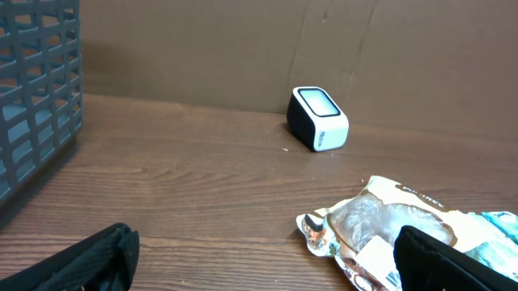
Please estimate the fingertips' distance from the packet at (351,229). Roughly is fine.
~24 cm

